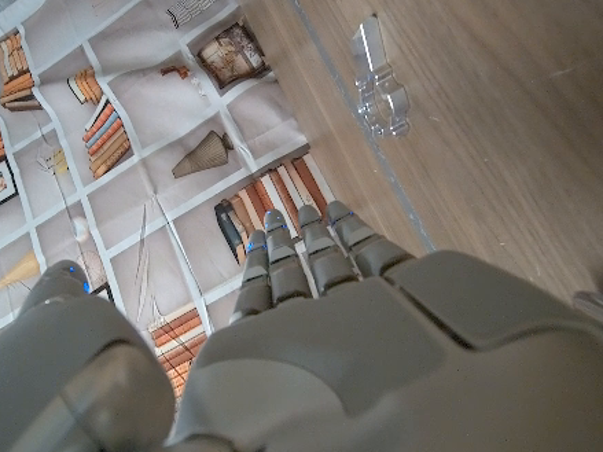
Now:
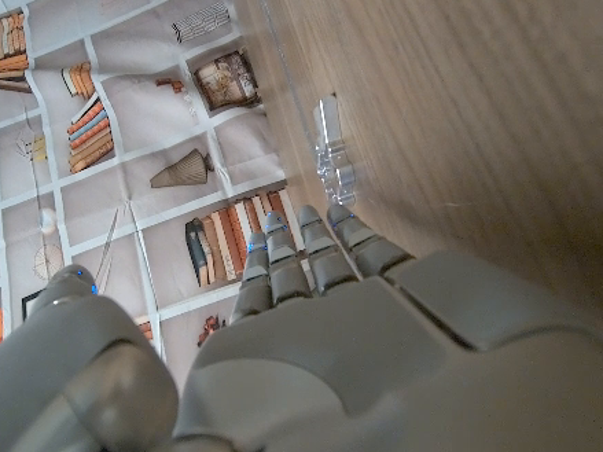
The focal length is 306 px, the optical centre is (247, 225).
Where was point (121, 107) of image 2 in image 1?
[131, 105]
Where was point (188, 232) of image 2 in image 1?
[219, 214]
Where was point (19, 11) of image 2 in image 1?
[16, 31]
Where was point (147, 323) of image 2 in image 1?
[194, 309]
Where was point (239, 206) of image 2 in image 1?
[265, 179]
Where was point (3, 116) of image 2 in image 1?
[19, 137]
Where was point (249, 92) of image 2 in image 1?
[256, 62]
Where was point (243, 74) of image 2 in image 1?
[247, 45]
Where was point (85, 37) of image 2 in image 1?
[83, 43]
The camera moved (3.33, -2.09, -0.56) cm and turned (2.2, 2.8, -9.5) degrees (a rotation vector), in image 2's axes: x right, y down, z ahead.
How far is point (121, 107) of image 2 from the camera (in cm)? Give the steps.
In image 1: (131, 105)
Lens distortion: small, but non-square pixels can throw off triangulation
Depth ~ 68.6 cm
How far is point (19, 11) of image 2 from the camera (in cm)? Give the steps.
In image 1: (16, 31)
Lens distortion: small, but non-square pixels can throw off triangulation
Depth ~ 81.9 cm
